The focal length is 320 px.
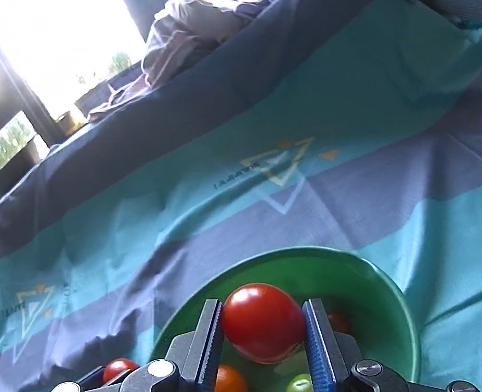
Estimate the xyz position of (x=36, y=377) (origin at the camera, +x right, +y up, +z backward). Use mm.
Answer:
(-311, -256, -346)

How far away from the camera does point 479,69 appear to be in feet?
1.217

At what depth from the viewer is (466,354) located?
7.10 inches

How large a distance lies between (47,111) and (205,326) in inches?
54.50

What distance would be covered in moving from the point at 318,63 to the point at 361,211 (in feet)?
1.043

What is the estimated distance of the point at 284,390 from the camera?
9.03 inches

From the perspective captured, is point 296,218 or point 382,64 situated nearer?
point 296,218

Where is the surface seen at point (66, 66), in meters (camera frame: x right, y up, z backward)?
(-0.759, 0.573, -1.170)

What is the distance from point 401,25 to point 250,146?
0.359 meters

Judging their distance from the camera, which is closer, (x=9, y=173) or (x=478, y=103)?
(x=478, y=103)

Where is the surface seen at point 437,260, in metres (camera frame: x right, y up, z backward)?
(0.187, -0.059, -0.261)

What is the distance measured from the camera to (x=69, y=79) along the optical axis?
120.5 cm

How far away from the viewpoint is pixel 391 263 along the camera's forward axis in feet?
0.939

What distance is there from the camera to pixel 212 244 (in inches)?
17.22

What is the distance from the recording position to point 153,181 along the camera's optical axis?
61.7 cm

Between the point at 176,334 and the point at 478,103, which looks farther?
the point at 478,103

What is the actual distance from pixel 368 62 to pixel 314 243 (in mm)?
354

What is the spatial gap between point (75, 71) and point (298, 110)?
1.115 meters

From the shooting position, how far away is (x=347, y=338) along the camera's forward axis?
0.087 metres

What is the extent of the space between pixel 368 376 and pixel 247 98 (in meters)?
0.588

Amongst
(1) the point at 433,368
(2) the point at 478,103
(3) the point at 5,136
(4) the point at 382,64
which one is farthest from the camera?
(3) the point at 5,136

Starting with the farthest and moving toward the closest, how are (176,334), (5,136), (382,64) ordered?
(5,136) → (382,64) → (176,334)

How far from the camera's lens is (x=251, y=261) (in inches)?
10.51
